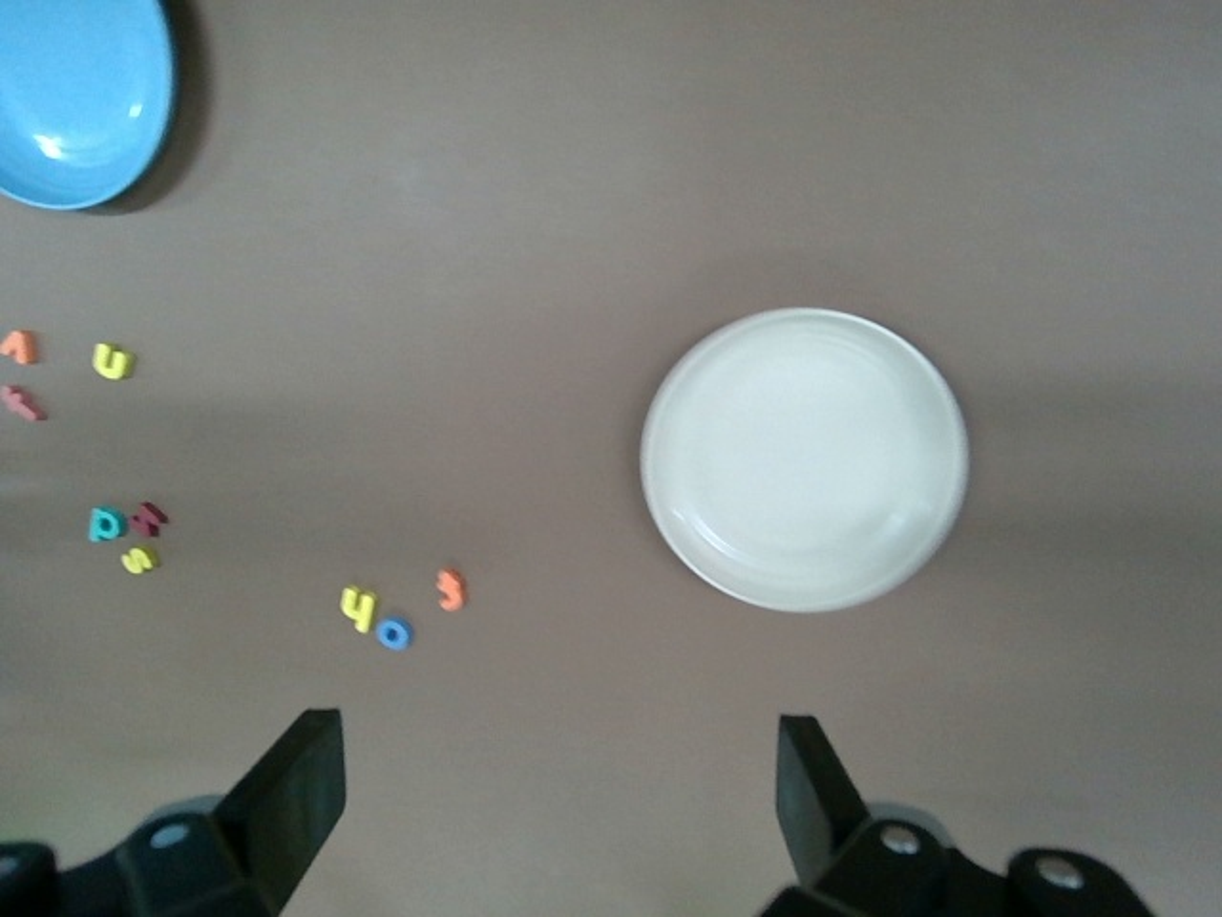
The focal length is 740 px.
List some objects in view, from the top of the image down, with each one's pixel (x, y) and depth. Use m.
- blue plate: [86, 86], 0.509 m
- yellow letter: [111, 362], 0.561 m
- white plate: [802, 459], 0.488 m
- blue letter: [107, 524], 0.606 m
- yellow letter: [138, 560], 0.604 m

